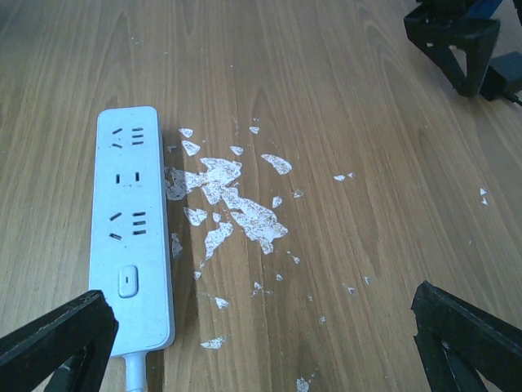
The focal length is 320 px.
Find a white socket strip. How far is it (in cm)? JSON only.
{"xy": [135, 221], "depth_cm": 20.1}
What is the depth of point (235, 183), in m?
0.251
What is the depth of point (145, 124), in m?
0.238
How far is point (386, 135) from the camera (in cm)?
28.9
